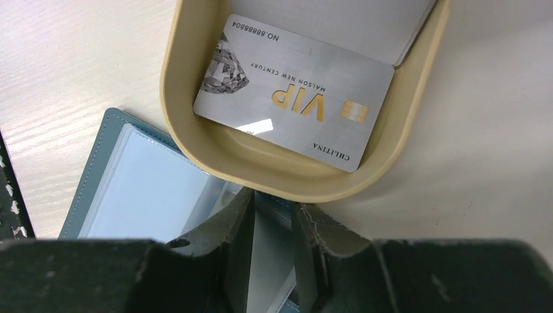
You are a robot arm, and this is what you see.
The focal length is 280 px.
Which is closer to your fingertips, the tan tray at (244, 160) or the silver card?
=> The tan tray.
